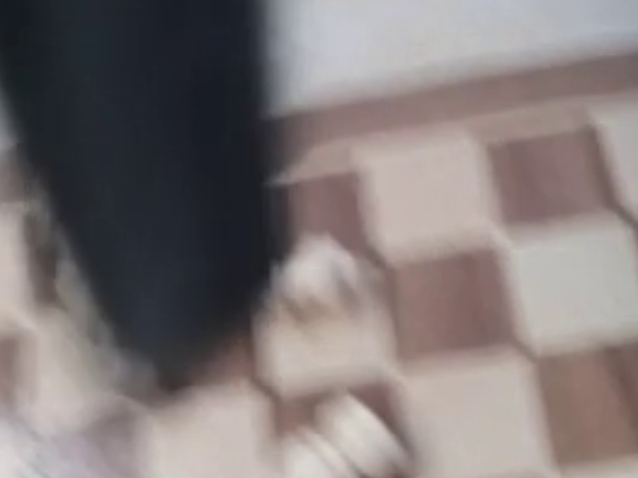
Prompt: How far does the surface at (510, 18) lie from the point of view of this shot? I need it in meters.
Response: 0.367m

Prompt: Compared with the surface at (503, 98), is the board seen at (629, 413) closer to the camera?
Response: yes

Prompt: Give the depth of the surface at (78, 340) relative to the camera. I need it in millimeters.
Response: 297mm

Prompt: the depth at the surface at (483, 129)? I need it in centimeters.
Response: 31.2cm

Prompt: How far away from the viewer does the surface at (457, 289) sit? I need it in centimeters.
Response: 28.6cm

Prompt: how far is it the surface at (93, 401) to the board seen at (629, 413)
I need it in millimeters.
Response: 122mm

